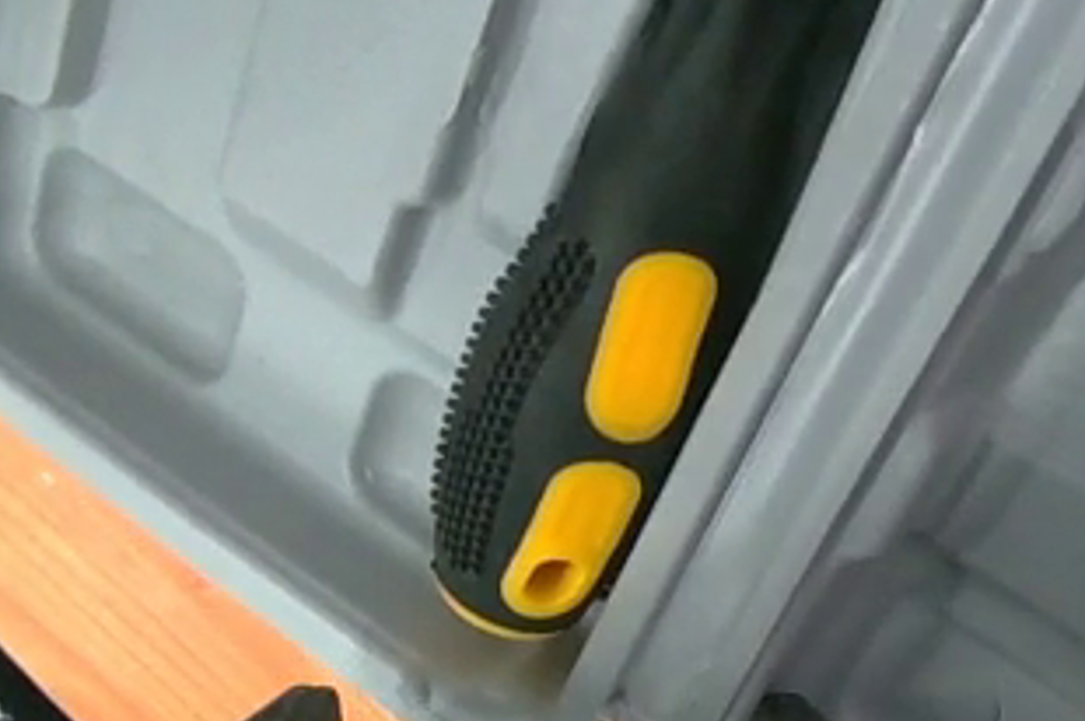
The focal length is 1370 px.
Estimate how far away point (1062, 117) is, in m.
0.11
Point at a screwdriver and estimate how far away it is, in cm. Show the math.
Location: (600, 344)
Edges: (590, 126), (787, 219)
Span in the image = √((787 − 590)² + (219 − 126)²) = 218 px
Real span ≈ 2.0 cm
Depth = focal length × real span ÷ span in the image = 1370 × 2.0 ÷ 218 = 12.6 cm
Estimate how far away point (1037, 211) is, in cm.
11.5
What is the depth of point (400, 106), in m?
0.14
